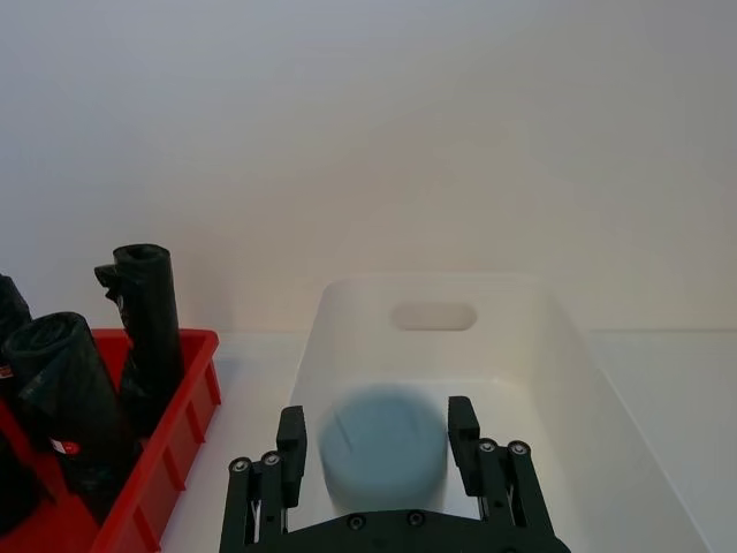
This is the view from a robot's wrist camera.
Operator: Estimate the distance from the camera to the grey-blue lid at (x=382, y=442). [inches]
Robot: About 5.9 inches from the camera.
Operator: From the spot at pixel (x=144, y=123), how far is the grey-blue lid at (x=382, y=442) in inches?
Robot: I'd say 15.7 inches.
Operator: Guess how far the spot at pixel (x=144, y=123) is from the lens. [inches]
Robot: 16.6 inches.
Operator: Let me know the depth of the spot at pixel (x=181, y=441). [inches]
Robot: It's roughly 14.0 inches from the lens.
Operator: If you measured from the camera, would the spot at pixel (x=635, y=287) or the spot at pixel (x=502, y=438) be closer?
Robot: Looks like the spot at pixel (x=502, y=438).
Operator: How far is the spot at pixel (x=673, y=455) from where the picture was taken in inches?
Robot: Close to 14.1 inches.
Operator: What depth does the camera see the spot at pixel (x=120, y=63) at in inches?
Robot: Estimated at 15.6 inches.
